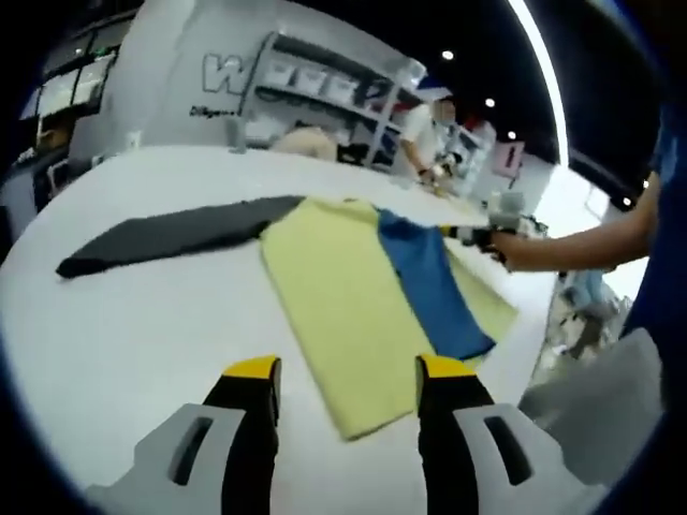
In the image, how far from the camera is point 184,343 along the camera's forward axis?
5.07 inches

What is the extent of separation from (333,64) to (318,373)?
3.06 meters

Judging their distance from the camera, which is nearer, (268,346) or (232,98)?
(268,346)

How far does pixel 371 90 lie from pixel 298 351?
354.8 centimetres

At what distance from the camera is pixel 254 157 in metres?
0.76

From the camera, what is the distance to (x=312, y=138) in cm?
144.9

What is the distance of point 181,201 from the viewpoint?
30.6cm

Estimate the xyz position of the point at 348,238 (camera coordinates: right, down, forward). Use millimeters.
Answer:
(-1, -32, 359)

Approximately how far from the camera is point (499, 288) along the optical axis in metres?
0.41

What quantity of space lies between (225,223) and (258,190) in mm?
200

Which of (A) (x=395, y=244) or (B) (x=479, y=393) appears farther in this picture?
(A) (x=395, y=244)

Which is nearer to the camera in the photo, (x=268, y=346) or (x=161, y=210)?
(x=268, y=346)

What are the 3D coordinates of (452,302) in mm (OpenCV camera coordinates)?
(143, 60, 288)

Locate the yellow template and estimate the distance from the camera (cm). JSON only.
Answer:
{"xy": [333, 290], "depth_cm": 24.4}

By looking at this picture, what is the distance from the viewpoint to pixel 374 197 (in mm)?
696

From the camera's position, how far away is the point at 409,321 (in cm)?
23.8

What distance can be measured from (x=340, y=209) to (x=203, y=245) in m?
0.24

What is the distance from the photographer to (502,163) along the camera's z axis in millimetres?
1735
